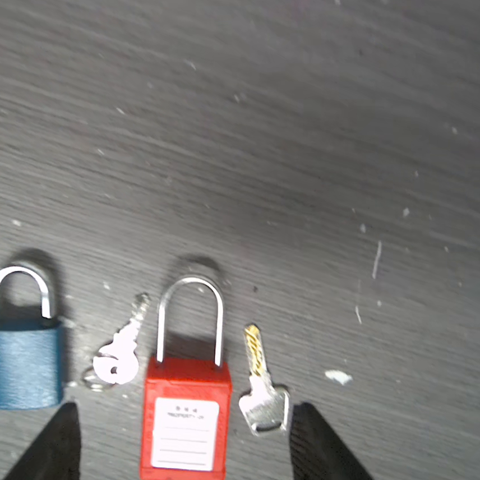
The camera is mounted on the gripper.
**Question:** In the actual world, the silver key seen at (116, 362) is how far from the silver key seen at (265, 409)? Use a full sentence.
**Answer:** The silver key seen at (265, 409) lies at a distance from the silver key seen at (116, 362) of about 7.6 centimetres.

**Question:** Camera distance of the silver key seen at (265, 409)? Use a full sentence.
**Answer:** The distance between the lens and the silver key seen at (265, 409) is 18.5 centimetres.

